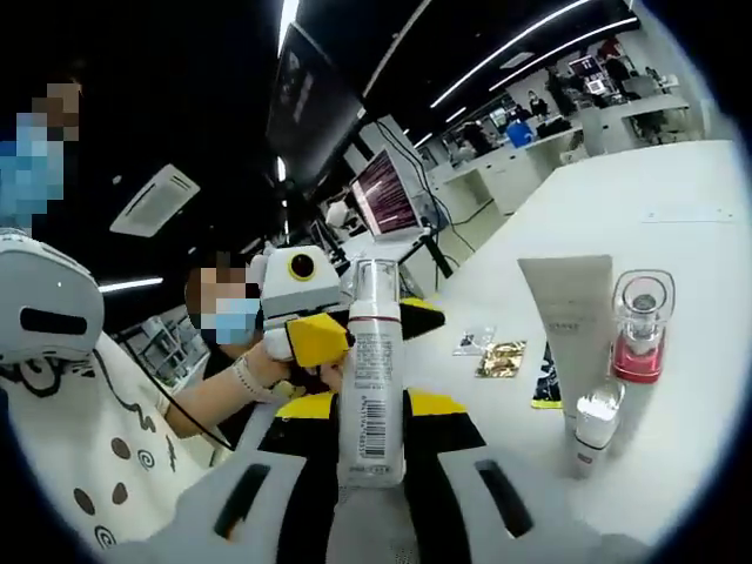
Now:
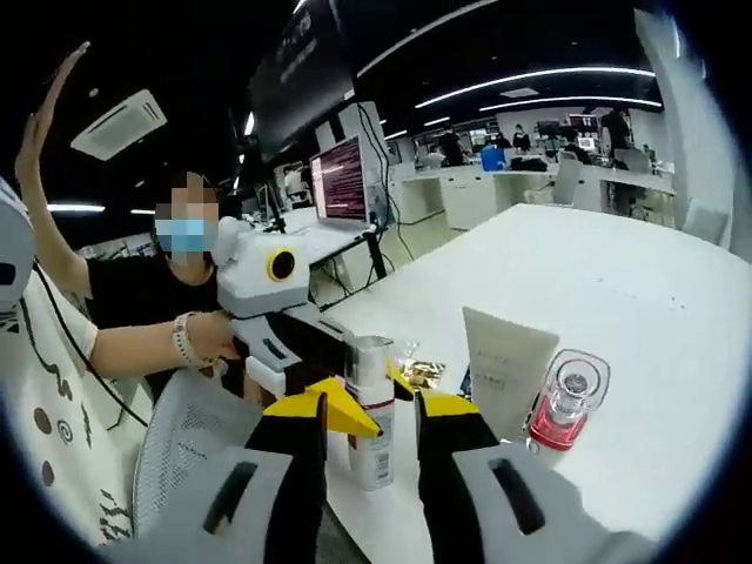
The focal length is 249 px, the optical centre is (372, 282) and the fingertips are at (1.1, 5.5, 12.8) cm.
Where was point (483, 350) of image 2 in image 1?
[548, 298]
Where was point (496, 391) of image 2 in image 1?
[571, 337]
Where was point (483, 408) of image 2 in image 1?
[564, 362]
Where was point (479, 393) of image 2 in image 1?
[557, 346]
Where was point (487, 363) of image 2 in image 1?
[554, 310]
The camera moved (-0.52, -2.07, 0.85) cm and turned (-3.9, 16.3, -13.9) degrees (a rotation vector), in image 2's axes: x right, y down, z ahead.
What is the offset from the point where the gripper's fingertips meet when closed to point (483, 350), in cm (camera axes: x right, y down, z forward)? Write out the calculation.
In image 1: (548, 298)
Lens distortion: large, but it has little effect on this depth
Without the rotation = (548, 298) rotated by (3.9, -16.3, 13.9) degrees = (452, 308)
Shift in y = 308 - 350 = -42 px
Pixels from centre = 308 - 282 = 26 px
Depth = (focal length × move down - pixels from centre × move ahead) / shift = (249 × (-2.07) - 26 × 0.85) / (-42) = (-515.43 - 22.1) / (-42) = -537.53 / (-42) = 12.8 cm
Right of the camera ≈ 6.3 cm
Down from the camera ≈ 3.9 cm
Offset = (right, down, depth) - fingertips = (6.3, 3.9, 12.8) - (1.1, 5.5, 12.8) = (5.2, -1.6, 0.0) cm
Between the fingers? no
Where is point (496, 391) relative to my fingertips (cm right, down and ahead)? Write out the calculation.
In image 1: (571, 337)
Lens distortion: too large to triangulate
Estimated depth ≈ 13.4 cm
Right of the camera ≈ 7.9 cm
Down from the camera ≈ 7.0 cm
Offset = (right, down, depth) - fingertips = (7.9, 7.0, 13.4) - (1.1, 5.5, 12.8) = (6.8, 1.5, 0.6) cm
Between the fingers? no
